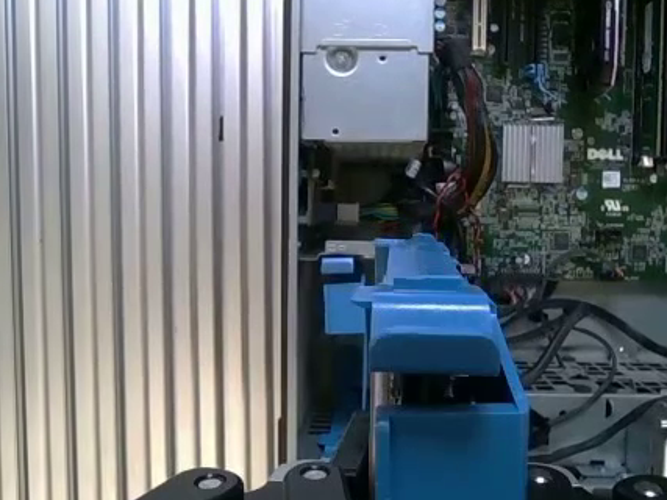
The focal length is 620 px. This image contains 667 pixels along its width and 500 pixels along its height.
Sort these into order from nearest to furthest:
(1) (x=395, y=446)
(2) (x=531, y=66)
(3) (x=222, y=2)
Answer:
(1) (x=395, y=446), (2) (x=531, y=66), (3) (x=222, y=2)

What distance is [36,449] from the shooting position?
492 millimetres

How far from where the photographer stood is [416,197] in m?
0.41

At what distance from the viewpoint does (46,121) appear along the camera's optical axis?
480 millimetres

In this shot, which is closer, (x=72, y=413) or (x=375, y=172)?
(x=375, y=172)

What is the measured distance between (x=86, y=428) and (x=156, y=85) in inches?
10.65

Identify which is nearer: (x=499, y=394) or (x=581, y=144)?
(x=499, y=394)

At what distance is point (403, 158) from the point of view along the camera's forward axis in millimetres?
393

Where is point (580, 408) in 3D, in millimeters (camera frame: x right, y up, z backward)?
(151, -97, -370)

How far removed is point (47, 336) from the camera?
1.604 ft

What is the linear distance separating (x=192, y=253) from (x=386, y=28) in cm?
25.0

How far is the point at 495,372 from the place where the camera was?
94 mm

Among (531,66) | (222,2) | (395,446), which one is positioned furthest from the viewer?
(222,2)

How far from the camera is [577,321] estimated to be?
453mm

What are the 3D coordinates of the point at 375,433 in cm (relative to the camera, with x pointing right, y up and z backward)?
(0.7, -2.9, -9.7)

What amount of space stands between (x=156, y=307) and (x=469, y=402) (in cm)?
41.3

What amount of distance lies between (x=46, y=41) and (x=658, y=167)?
46.0cm

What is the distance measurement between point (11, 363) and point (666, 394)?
471mm

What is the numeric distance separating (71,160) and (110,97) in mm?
56

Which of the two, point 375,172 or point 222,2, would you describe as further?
point 222,2

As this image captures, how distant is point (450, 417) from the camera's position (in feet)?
0.32

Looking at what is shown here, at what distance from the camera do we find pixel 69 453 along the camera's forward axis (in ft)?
1.61

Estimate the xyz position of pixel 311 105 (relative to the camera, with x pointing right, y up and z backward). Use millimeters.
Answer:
(-10, 71, -305)
